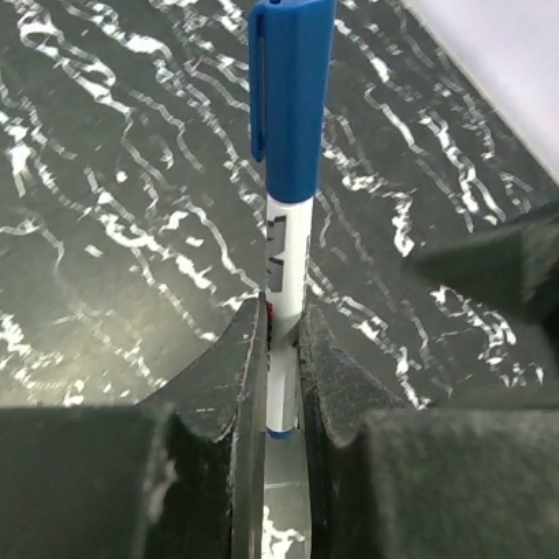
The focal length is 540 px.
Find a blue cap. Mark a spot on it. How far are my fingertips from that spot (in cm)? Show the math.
Where the fingertips would meet: at (283, 318), depth ~ 14.9 cm
Blue cap: at (291, 23), depth ~ 8.8 cm
Forward = object depth - fingertip depth = 8.8 - 14.9 = -6.1 cm
Right of the fingertips ~ 0.2 cm
Down from the fingertips ~ -5.6 cm
Straight-line distance = sqrt(forward**2 + right**2 + down**2) = sqrt((-6.1)**2 + 0.2**2 + (-5.6)**2) = 8.3 cm
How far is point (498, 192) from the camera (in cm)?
55.4
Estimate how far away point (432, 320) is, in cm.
45.2
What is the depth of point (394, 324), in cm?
43.3
